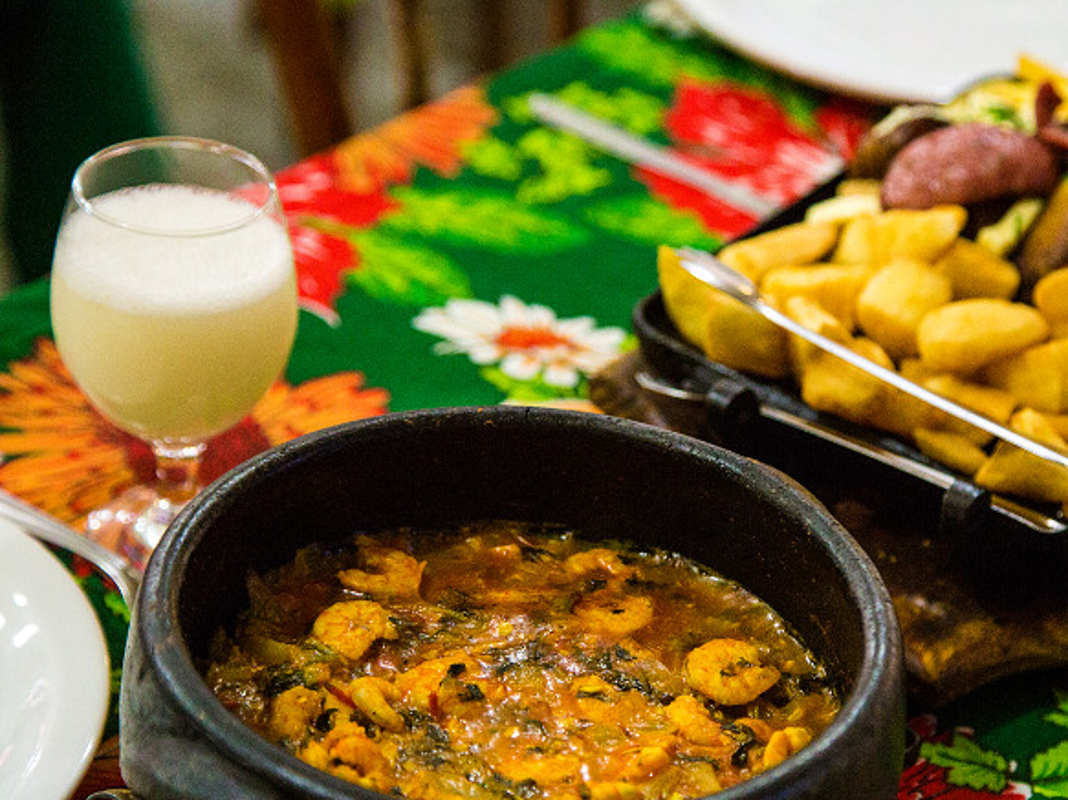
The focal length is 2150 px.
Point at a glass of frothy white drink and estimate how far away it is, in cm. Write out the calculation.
Location: (173, 306)
Endpoints: (140, 562), (184, 138)
Size in pixels = sqrt((184 - 140)^2 + (562 - 138)^2) = 426 px
True size ≈ 15.3 cm
Depth = focal length * true size / size in pixels = 2150 * 15.3 / 426 = 77.2 cm
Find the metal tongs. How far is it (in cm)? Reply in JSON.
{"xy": [909, 387], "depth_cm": 77.2}
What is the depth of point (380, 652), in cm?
61.6
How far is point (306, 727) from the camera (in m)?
0.583
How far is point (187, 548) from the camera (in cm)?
58.3
